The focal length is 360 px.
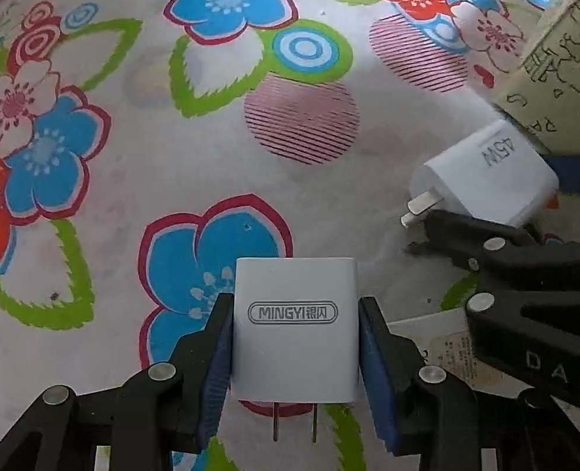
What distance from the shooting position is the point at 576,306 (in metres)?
0.063

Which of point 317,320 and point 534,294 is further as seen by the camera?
point 317,320

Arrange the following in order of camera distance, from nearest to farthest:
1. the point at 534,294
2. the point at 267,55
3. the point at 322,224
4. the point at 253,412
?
the point at 534,294 → the point at 253,412 → the point at 322,224 → the point at 267,55

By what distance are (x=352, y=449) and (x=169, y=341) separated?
8.6cm

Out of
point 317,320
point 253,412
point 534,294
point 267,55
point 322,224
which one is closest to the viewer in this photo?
point 534,294

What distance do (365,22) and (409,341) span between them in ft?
0.605

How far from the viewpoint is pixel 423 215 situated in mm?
141

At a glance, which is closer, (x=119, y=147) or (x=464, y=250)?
(x=464, y=250)

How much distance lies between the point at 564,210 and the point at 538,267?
0.118 meters

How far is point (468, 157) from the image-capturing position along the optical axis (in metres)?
0.135

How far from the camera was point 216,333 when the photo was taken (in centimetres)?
9.6

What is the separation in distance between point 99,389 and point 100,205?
0.082 meters

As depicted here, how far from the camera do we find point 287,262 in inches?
4.43

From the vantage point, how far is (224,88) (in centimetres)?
16.9

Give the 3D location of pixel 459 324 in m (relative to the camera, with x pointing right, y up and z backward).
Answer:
(0.063, -0.034, -0.121)

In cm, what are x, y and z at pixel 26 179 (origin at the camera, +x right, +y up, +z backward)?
(-13.8, 2.7, -15.0)

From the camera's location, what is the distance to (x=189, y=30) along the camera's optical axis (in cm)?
17.9

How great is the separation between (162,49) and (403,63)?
137 mm

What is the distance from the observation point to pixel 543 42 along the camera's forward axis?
12.3 cm

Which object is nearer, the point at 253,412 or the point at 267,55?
the point at 253,412

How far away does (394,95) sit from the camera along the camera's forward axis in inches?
6.80

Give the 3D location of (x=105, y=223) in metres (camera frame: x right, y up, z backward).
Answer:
(-0.083, 0.004, -0.147)

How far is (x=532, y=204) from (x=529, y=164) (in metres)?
0.019
